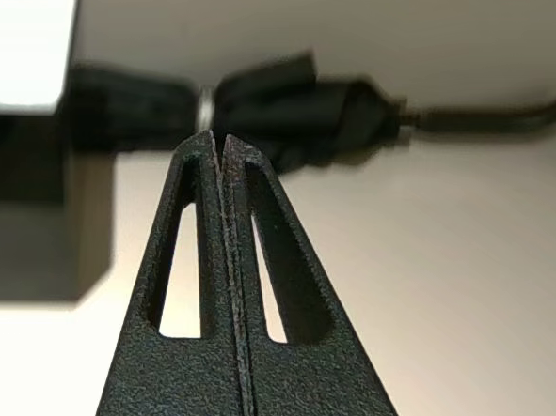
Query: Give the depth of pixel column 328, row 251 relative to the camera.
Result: 0.441 metres.
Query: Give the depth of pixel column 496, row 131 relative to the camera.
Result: 0.552 metres.
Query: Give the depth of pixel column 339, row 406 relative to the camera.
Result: 0.077 metres.
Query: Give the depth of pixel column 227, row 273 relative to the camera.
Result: 0.093 metres.
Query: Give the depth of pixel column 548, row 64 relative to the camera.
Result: 0.577 metres.
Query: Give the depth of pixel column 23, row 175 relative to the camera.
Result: 0.283 metres.
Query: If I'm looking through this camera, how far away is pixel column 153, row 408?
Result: 0.074 metres.
